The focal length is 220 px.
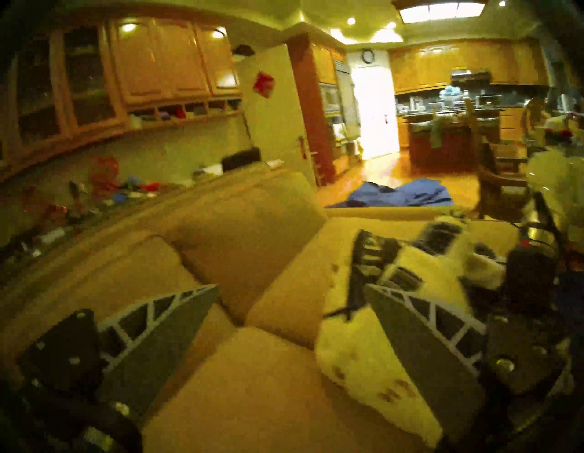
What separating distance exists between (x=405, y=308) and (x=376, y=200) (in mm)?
2604

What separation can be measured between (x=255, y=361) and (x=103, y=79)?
204.2cm

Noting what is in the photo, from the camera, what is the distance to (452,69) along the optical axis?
390.9 cm

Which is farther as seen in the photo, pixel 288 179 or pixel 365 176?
pixel 365 176

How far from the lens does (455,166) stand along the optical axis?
10.561ft

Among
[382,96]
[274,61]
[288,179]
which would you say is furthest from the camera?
[382,96]

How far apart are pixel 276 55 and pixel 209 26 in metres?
0.804

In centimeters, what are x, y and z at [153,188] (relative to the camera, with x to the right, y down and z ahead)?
(-93.9, -26.1, 142.7)

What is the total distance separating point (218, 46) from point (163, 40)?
0.677m

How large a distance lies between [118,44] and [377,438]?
2.411 m

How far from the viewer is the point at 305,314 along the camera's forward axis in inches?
18.62

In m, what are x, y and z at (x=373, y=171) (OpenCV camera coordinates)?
(1.484, -1.008, 3.941)

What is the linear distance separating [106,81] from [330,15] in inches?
132.65

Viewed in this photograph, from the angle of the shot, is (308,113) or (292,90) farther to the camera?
(308,113)

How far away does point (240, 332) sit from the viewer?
0.467 m

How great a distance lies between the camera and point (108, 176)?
158.7 cm

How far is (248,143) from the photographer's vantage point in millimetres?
2910

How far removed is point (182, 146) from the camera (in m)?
2.112

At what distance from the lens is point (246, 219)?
65.7 centimetres

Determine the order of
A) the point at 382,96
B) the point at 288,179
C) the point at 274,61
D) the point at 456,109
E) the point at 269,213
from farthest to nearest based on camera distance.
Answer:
the point at 382,96
the point at 456,109
the point at 274,61
the point at 288,179
the point at 269,213

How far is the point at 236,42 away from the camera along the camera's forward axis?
264.2 centimetres

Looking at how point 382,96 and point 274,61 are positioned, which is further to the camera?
point 382,96

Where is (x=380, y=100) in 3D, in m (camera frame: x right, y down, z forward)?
(1.984, -2.818, 4.648)
